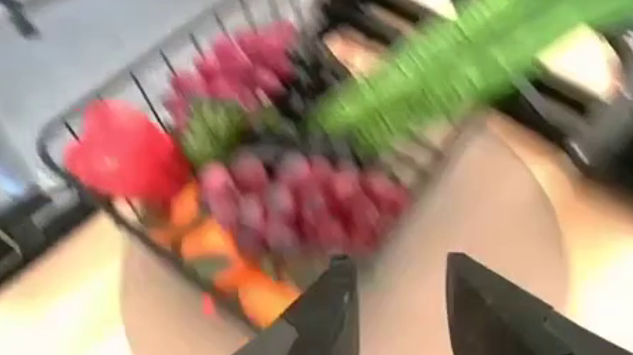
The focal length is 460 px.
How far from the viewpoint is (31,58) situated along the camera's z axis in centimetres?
169.1

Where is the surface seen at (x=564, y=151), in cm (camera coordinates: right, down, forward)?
(24.7, -2.6, 43.6)

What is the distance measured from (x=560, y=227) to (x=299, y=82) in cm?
26.4

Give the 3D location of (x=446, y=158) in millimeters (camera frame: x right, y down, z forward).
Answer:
(127, -18, 440)

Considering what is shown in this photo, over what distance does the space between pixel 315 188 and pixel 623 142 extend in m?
0.324

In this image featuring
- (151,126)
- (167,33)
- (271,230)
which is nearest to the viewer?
(271,230)

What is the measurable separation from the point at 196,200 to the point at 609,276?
0.341m

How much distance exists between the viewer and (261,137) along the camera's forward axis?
309mm

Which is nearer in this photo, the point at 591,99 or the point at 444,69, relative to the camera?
the point at 444,69

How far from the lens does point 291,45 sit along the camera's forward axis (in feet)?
1.305

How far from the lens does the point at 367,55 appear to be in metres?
0.528

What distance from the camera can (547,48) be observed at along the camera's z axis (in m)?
0.291

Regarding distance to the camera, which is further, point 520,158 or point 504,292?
point 520,158

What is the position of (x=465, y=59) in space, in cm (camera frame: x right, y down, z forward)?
(10.6, -8.3, 32.1)

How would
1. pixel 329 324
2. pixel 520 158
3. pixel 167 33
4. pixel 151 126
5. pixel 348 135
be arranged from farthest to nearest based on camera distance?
1. pixel 167 33
2. pixel 520 158
3. pixel 348 135
4. pixel 151 126
5. pixel 329 324

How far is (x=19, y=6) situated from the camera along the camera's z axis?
184.1 cm

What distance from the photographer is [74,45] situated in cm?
173.3

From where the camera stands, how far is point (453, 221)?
1.301ft

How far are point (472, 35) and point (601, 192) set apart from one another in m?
0.220

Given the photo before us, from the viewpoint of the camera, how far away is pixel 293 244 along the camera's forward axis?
26.6 centimetres

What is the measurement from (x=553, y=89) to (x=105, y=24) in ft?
5.774

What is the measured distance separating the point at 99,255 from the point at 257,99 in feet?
0.611
